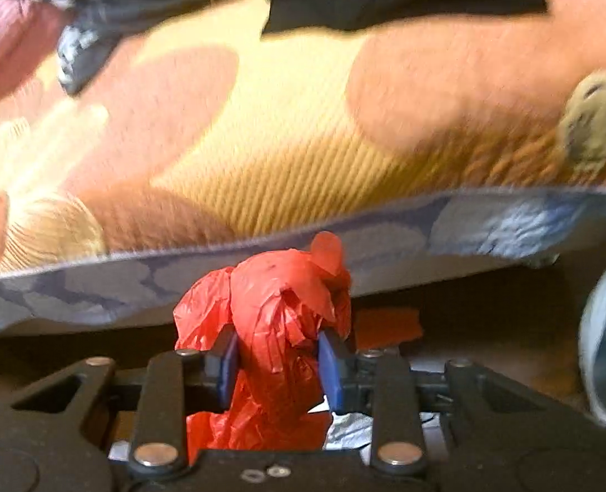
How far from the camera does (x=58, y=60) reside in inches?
16.94

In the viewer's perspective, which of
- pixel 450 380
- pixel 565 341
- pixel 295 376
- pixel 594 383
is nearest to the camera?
pixel 450 380

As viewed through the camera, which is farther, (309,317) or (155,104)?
(155,104)

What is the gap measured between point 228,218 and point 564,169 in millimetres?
239

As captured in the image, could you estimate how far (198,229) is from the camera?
29.3 cm

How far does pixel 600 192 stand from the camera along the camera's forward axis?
0.257 metres

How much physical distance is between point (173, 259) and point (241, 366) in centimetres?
21.8

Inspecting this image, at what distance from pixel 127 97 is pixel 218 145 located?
5.48 inches

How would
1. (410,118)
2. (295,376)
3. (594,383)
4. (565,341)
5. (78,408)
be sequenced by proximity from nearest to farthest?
(78,408)
(295,376)
(410,118)
(594,383)
(565,341)

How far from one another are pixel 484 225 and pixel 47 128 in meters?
0.449

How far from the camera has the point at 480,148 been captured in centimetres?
24.0

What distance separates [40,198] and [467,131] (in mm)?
356

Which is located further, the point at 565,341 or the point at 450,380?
the point at 565,341

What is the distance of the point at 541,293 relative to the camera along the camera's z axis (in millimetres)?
523

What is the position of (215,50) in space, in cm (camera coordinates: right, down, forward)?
(-7.4, -16.9, 32.5)

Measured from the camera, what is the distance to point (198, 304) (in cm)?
15.3

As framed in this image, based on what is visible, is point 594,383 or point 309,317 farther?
point 594,383

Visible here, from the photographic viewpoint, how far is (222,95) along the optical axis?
0.293 metres

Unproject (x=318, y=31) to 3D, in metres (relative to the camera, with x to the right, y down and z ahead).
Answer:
(0.013, -0.163, 0.286)

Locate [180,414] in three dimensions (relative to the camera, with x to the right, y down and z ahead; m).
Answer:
(-0.022, 0.031, 0.069)

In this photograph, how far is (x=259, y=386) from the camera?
12.6 cm

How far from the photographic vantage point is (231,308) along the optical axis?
0.145 meters

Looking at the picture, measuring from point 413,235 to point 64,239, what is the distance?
0.968 feet
